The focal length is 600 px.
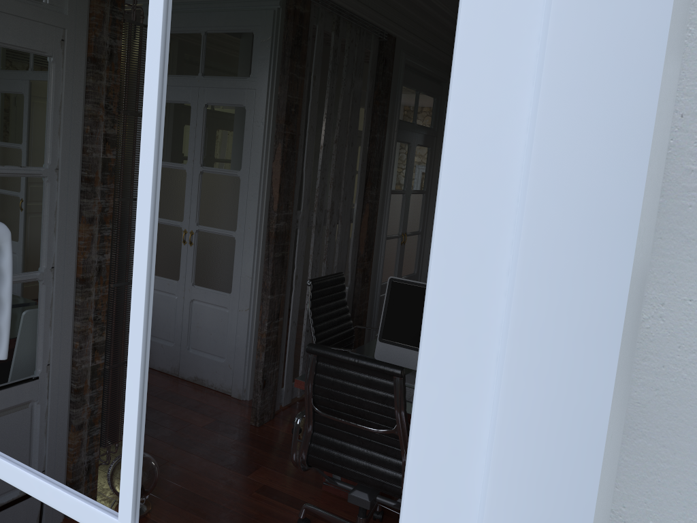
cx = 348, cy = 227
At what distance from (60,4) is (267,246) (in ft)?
5.98

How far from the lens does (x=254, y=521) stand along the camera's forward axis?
2.90m

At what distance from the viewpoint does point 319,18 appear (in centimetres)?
393

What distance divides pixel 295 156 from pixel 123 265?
1.38 meters

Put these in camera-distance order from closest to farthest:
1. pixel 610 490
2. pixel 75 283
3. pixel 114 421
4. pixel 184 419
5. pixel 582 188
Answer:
pixel 582 188
pixel 610 490
pixel 75 283
pixel 114 421
pixel 184 419

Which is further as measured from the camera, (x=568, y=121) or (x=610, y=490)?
(x=610, y=490)

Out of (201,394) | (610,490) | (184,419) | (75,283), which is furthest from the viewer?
(201,394)

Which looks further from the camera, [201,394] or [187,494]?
[201,394]

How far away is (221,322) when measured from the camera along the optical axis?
4372mm

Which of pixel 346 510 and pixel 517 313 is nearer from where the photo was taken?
pixel 517 313

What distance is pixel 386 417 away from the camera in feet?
7.72

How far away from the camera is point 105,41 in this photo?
8.51 feet

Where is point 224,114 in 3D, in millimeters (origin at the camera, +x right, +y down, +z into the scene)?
(-879, -805, 4267)

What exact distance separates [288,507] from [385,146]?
290 cm

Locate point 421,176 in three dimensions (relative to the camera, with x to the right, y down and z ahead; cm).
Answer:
(72, -50, 594)

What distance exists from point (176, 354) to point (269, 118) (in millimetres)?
1938

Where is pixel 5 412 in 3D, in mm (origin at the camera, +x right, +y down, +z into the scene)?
(-1406, 755, 2468)

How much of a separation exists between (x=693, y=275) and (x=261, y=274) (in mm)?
3906

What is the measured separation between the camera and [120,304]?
112 inches

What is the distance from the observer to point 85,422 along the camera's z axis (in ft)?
9.14

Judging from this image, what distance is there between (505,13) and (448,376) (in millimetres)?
220

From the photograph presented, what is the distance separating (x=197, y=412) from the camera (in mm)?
4031

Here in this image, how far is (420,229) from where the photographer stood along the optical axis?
6.09 m
